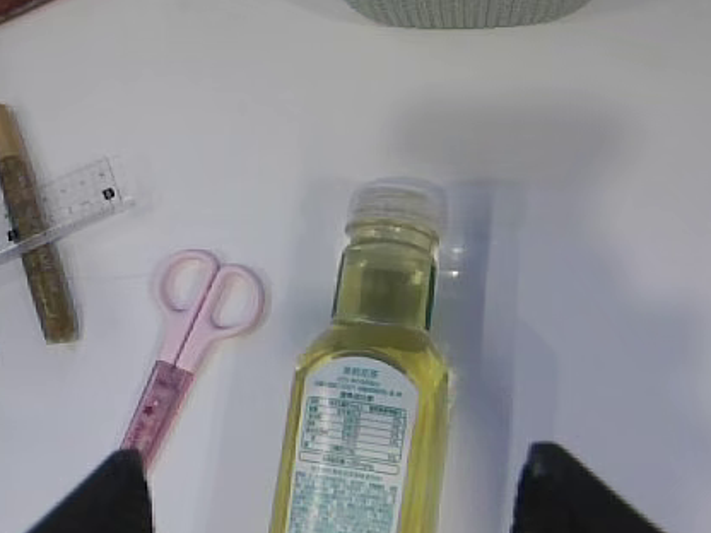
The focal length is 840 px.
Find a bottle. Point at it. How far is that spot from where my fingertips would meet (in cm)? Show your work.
Where the fingertips would meet: at (328, 470), depth ~ 12.1 cm
Bottle: at (359, 482), depth ~ 30.1 cm
Forward = object depth - fingertip depth = 30.1 - 12.1 = 18.0 cm
Right of the fingertips ~ 0.9 cm
Down from the fingertips ~ 4.2 cm
Distance = sqrt(forward**2 + right**2 + down**2) = sqrt(18.0**2 + 0.9**2 + 4.2**2) = 18.5 cm
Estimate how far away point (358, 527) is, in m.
0.30
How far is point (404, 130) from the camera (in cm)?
39.7
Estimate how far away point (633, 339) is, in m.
0.36
